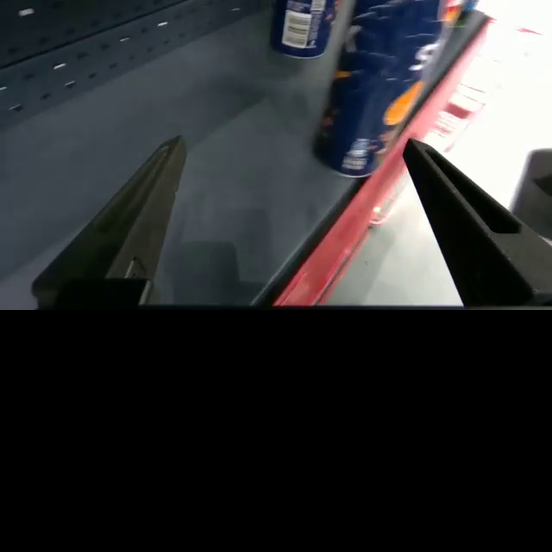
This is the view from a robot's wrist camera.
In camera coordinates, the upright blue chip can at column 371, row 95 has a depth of 8 in.
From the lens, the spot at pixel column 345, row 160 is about 10 in away.
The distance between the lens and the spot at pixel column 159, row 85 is 13 in.
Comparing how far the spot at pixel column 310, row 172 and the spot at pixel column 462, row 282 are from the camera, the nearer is the spot at pixel column 462, row 282.
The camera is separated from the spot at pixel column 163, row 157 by 4 in.
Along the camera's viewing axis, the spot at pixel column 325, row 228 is 9 in out.
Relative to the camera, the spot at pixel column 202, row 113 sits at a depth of 12 in.
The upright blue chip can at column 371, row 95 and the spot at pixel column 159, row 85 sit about 10 in from each other.
